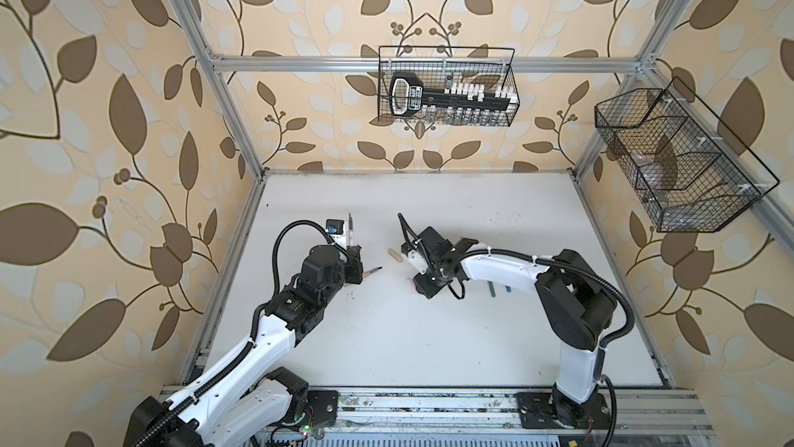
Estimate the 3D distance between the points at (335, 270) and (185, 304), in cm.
51.7
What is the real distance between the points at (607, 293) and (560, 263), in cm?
8.5
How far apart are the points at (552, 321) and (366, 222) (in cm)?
43.0
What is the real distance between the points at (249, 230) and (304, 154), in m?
0.320
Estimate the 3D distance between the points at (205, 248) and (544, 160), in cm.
114.6
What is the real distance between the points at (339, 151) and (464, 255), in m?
0.689
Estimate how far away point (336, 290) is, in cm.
66.4
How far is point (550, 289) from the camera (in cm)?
49.0
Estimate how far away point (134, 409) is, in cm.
41.1
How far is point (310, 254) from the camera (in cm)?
60.2
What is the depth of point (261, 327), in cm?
53.8
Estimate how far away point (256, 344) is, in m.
0.509
